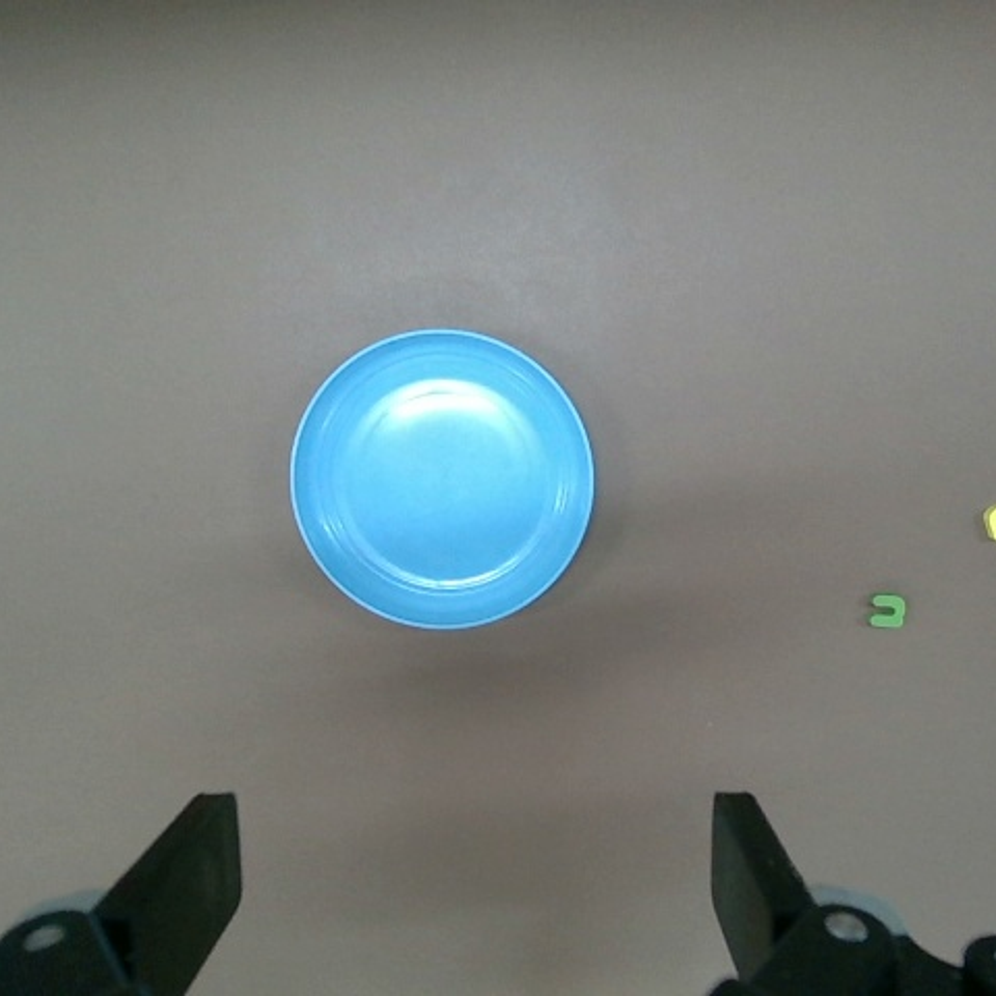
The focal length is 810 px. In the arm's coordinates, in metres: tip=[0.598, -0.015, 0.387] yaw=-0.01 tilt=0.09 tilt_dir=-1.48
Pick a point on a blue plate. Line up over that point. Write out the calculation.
Blue plate: pixel (443, 455)
Where the gripper would land: (508, 495)
Gap right in the picture ≈ -0.043 m
Gap up in the picture ≈ 0.029 m
Picture right, in the arm's axes = (cos(yaw), sin(yaw)) = (cos(-0.01), sin(-0.01)) = (1.000, -0.010)
Picture up, in the arm's axes = (-sin(yaw), cos(yaw)) = (0.010, 1.000)
Move = gap right × picture right + gap up × picture up = -0.043 × (1.000, -0.010) + 0.029 × (0.010, 1.000) = (-0.043, 0.029) m
Target = tip + move = (0.598, -0.015) + (-0.043, 0.029) = (0.555, 0.014) m
Distance to move = √((-0.043)² + 0.029²) = 0.052 m
Lined up before moving (within 0.02 m)? 0.052 ≥ 0.02, so no
